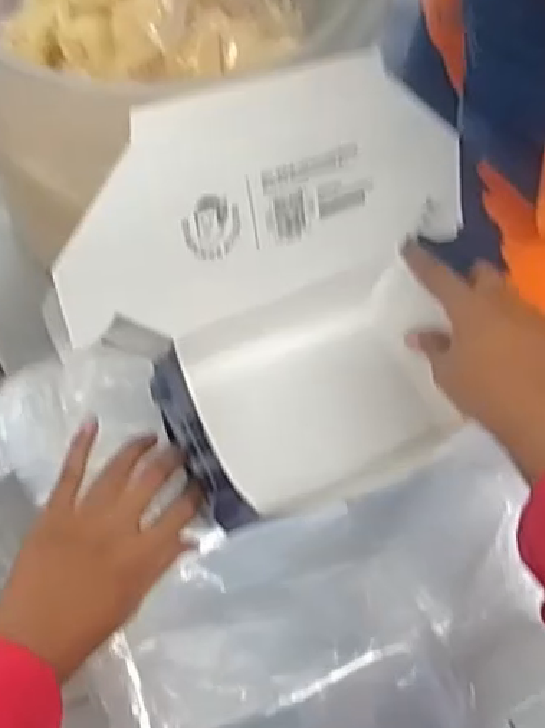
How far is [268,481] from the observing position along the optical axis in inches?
21.58

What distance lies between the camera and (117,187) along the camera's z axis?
0.446 meters

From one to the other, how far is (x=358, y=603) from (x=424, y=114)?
1.025 feet

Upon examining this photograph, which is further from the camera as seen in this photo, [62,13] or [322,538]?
[62,13]

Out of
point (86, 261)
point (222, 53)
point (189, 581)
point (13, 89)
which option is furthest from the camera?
point (222, 53)

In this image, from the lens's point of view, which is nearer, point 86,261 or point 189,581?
point 86,261

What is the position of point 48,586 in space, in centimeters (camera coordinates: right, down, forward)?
(-12.5, 12.4, 45.2)

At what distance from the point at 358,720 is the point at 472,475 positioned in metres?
0.183

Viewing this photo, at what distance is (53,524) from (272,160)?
24.2 centimetres

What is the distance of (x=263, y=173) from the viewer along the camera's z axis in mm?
492

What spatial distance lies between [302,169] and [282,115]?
3.4 cm

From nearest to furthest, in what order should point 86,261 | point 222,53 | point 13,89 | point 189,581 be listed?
point 86,261
point 13,89
point 189,581
point 222,53

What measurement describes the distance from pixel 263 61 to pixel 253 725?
472mm

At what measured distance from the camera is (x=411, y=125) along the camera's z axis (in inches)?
21.41

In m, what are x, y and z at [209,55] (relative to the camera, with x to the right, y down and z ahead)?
(-0.048, -0.226, 0.646)

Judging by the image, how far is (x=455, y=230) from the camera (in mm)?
609

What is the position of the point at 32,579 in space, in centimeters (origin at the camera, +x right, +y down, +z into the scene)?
(-13.4, 12.0, 45.3)

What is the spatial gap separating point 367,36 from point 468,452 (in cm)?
27.9

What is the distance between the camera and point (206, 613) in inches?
21.67

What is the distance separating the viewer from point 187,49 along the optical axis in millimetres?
651

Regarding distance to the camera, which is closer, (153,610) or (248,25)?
(153,610)

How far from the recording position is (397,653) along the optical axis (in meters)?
0.532

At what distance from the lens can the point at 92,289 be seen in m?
0.448
